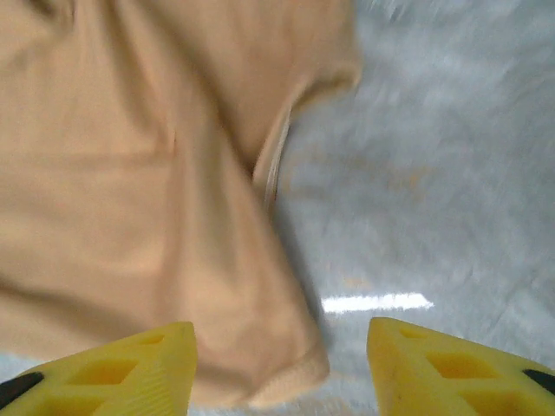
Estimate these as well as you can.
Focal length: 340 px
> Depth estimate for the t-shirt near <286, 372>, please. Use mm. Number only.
150
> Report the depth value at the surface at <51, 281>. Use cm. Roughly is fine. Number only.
18
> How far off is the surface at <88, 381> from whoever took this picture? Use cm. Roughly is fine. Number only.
7
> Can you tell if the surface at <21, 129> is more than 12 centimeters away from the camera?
Yes.
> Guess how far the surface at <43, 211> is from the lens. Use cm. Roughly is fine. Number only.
17
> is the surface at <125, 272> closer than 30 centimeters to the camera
Yes.
